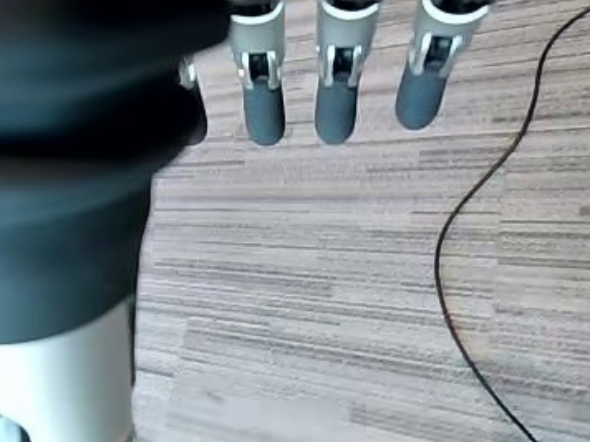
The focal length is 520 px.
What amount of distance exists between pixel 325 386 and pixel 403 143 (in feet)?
1.202

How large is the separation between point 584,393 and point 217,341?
0.472 meters

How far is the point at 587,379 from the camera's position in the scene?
0.603m

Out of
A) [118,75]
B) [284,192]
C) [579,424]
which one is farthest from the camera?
[284,192]

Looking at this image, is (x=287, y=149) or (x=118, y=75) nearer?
(x=118, y=75)

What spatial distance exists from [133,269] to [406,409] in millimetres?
659

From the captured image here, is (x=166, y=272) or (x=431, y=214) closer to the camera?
(x=431, y=214)

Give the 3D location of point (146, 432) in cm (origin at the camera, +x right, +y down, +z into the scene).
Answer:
(-23.1, 33.2, 78.3)

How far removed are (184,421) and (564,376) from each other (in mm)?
506

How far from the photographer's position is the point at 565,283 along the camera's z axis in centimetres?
64.3

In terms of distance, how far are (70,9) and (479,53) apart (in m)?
0.827

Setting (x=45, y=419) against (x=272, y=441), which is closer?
(x=45, y=419)

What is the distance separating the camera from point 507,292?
26.13 inches

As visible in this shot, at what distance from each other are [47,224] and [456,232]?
704 mm

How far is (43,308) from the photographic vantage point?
0.054m

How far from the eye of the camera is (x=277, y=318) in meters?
0.767

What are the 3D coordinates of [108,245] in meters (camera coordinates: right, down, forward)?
(-0.020, 0.003, 0.055)

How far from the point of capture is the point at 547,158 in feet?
2.295

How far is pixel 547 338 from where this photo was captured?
63.1cm

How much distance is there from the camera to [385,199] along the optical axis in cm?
76.8

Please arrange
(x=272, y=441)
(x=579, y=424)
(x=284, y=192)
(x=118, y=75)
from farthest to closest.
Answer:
(x=284, y=192), (x=272, y=441), (x=579, y=424), (x=118, y=75)

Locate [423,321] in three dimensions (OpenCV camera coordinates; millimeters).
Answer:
(164, 130, 689)

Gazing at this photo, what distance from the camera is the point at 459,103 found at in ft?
2.533
